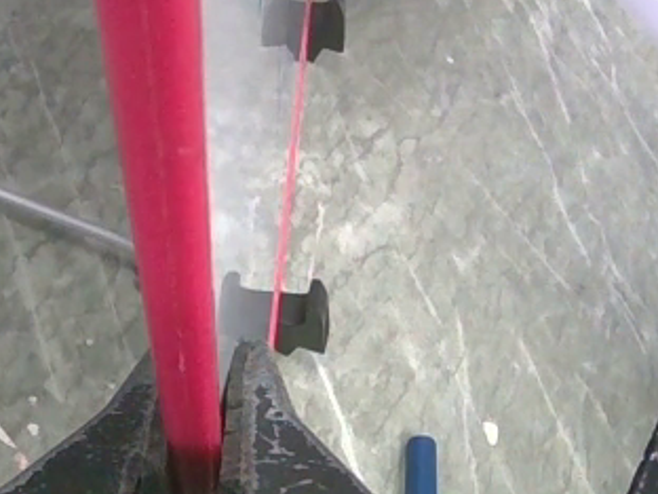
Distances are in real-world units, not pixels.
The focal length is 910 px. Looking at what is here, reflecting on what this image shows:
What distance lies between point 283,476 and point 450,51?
446mm

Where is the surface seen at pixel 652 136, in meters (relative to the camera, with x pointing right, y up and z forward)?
(0.214, 0.074, 0.627)

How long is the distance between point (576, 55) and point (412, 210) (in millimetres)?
250

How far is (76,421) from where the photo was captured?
0.895 feet

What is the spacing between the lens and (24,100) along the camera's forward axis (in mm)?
313

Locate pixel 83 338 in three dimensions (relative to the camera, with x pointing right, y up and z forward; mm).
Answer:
(-79, -29, 287)

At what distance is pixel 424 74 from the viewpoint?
485 millimetres

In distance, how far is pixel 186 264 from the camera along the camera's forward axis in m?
0.079

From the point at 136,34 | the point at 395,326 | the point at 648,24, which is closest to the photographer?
the point at 136,34

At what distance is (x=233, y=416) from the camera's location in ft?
0.359

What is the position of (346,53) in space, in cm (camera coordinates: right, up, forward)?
(0.8, 9.4, 44.9)

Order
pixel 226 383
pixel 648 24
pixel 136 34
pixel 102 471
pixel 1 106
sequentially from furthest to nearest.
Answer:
pixel 648 24, pixel 1 106, pixel 226 383, pixel 102 471, pixel 136 34

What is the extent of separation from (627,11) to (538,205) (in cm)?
28.3

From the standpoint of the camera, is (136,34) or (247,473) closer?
(136,34)

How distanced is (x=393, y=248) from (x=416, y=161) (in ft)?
0.199

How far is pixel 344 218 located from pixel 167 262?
315 millimetres

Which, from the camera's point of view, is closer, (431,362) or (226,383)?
(226,383)

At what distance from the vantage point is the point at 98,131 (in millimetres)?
328

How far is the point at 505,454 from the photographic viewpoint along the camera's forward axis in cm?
38.9

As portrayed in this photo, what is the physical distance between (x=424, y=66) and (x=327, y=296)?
0.193m

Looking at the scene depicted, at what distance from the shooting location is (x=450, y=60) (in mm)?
508

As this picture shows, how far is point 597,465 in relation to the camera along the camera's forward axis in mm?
426

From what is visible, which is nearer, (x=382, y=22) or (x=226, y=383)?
(x=226, y=383)
